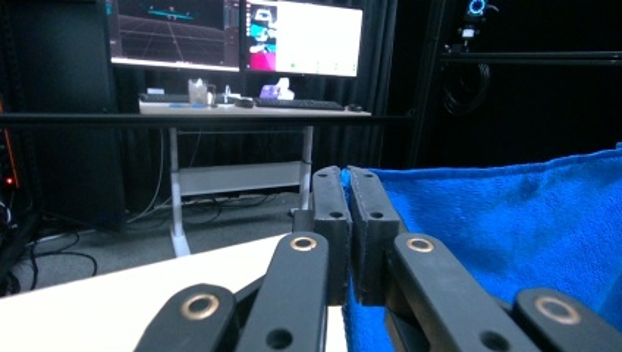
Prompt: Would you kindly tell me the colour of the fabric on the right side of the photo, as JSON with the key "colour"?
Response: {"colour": "blue"}

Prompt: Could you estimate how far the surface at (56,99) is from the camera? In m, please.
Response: roughly 1.4m

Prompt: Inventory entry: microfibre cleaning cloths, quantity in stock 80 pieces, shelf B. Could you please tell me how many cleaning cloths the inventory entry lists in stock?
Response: 80 pieces

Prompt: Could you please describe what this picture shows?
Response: A dark robot gripper with closed jaws reaches over a white surface and a blue cloth, with a desk holding two lit monitors in the background.

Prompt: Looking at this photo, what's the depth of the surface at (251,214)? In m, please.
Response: roughly 2.0m

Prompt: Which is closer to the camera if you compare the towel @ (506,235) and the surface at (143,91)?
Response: the towel @ (506,235)

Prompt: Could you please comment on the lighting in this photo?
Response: The background is mostly dark, while the white surface in the foreground and the screens look very bright.

